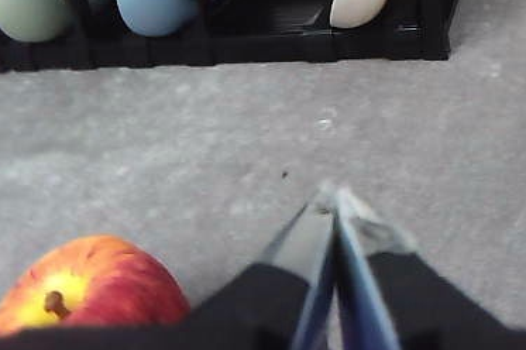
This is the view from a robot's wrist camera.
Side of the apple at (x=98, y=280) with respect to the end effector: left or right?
left
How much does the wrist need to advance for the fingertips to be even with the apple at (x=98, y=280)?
2.6 in
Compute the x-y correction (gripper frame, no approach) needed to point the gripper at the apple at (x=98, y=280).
3.3 in left and 2.8 in down
